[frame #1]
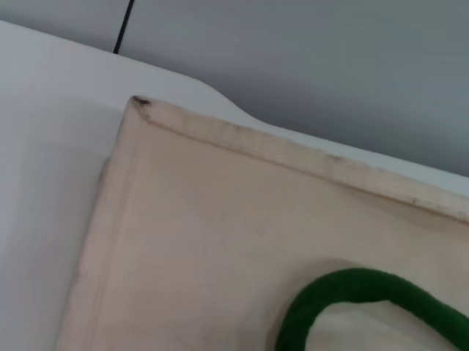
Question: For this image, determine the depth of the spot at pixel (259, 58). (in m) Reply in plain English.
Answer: Its depth is about 0.359 m.

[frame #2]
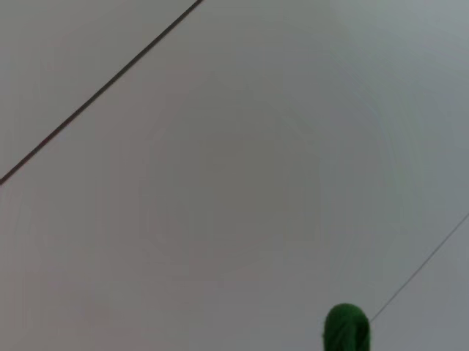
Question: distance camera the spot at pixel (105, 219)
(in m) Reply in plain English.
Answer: 0.300 m from the camera.

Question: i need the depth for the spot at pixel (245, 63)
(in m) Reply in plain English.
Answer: Maybe 0.316 m.

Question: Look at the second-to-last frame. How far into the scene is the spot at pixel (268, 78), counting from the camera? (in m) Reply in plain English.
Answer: Its depth is about 0.373 m.

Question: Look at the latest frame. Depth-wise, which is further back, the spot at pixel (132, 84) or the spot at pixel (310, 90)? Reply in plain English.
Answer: The spot at pixel (310, 90) is further away.

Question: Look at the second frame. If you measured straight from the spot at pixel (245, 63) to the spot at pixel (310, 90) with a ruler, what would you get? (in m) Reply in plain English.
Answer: I'd say 0.063 m.

